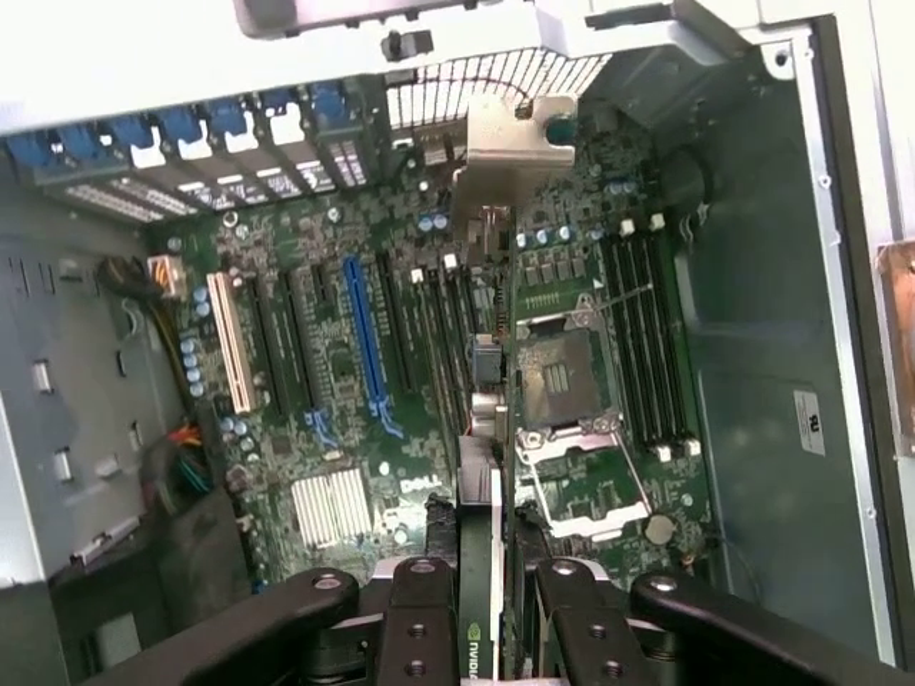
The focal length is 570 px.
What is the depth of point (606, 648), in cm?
7.8
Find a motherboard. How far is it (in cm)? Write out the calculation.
Pixel: (338, 315)
Opposite edges: (214, 415), (684, 342)
Size in the image = √((684 − 214)² + (415 − 342)²) = 476 px
Actual size ≈ 30.9 cm
Distance from the camera = focal length × actual size / size in the image = 570 × 30.9 / 476 = 37.0 cm
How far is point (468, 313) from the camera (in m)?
0.360
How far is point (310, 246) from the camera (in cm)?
35.5
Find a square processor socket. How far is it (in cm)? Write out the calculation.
Pixel: (561, 392)
Opposite edges: (549, 337), (565, 424)
Size in the image = √((565 − 549)² + (424 − 337)²) = 88 px
Actual size ≈ 5.8 cm
Distance from the camera = focal length × actual size / size in the image = 570 × 5.8 / 88 = 37.6 cm
